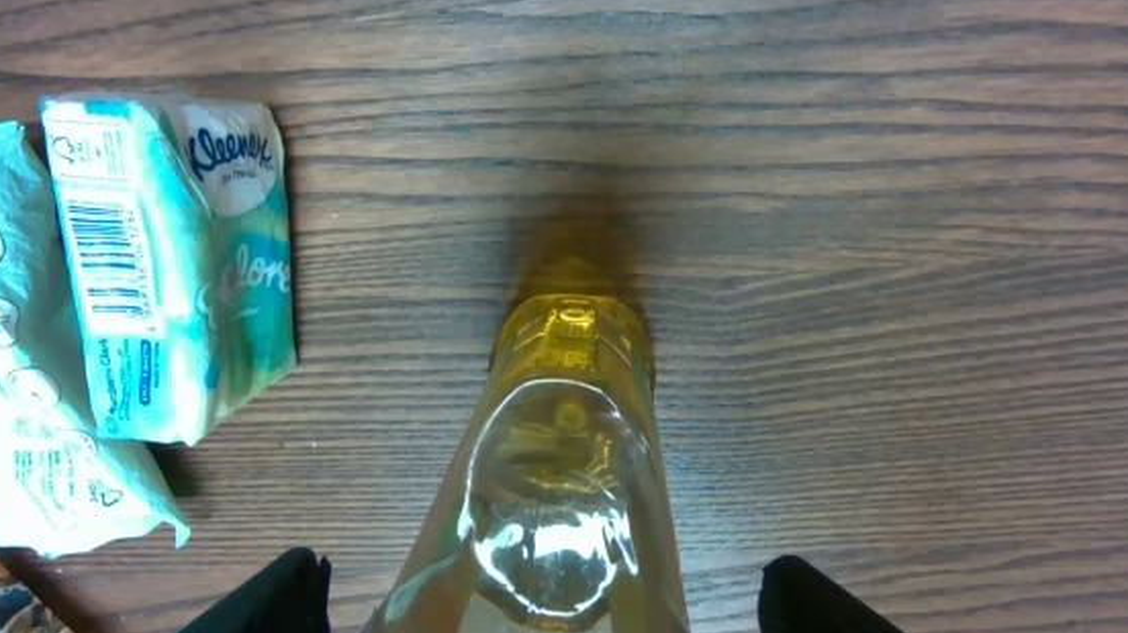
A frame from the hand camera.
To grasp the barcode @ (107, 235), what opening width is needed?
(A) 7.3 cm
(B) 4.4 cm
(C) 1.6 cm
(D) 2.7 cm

(C)

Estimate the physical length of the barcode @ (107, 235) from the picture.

2.8 cm

